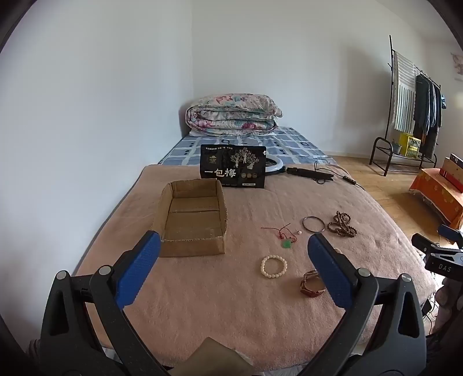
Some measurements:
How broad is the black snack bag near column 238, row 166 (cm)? Approximately 14.6 cm.
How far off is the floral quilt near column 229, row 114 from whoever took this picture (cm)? About 129.2 cm.
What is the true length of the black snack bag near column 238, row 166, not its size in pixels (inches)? around 9.1 in
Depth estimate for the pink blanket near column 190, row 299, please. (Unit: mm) Depth: 281 mm.
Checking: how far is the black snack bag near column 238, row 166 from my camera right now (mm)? Roughly 629 mm from the viewpoint.
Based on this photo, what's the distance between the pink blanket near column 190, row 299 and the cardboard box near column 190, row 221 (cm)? It's about 22.9 cm.
